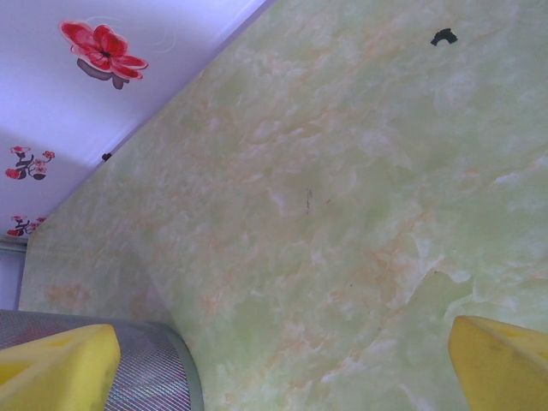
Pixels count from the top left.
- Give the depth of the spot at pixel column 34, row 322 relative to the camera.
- 29.4 cm
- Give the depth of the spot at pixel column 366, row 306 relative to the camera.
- 27.3 cm
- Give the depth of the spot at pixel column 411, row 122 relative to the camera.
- 29.1 cm
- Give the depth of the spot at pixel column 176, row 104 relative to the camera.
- 54.1 cm
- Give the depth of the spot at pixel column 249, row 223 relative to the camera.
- 37.6 cm
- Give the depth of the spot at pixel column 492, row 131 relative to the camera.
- 25.0 cm
